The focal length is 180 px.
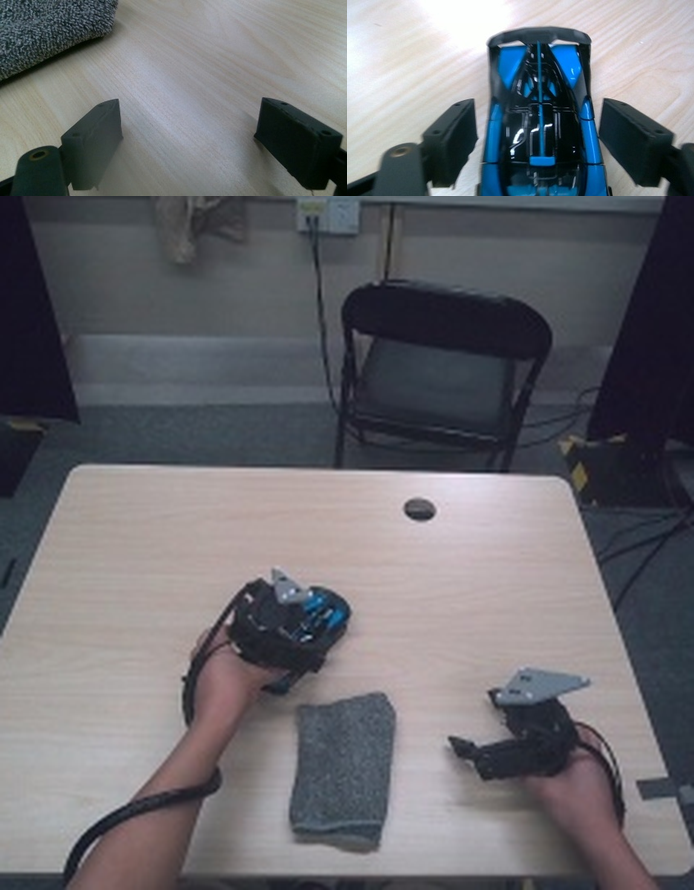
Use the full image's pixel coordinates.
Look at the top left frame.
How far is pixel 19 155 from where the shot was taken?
0.327 feet

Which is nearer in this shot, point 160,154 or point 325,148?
point 325,148

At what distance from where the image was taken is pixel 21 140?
0.104 meters

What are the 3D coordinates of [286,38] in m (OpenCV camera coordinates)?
(0.090, -0.048, 0.139)

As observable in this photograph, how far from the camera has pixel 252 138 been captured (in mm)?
102

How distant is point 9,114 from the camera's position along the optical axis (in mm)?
112

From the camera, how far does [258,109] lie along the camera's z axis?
110mm

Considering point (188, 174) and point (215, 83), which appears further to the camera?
point (215, 83)

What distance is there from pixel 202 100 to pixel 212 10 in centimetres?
9.1

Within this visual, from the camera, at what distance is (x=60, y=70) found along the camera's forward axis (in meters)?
0.128

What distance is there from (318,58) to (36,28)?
195 millimetres

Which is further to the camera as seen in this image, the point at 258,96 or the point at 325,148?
the point at 258,96

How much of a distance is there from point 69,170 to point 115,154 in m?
0.038

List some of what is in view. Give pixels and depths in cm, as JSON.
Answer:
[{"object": "grey cloth", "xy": [45, 28], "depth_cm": 11.4}]

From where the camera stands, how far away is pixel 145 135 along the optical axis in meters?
0.104

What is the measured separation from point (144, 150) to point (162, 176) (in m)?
0.017

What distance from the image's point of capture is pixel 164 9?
15.9 centimetres

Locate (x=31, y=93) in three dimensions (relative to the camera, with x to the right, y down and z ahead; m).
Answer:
(-0.096, -0.003, 0.119)
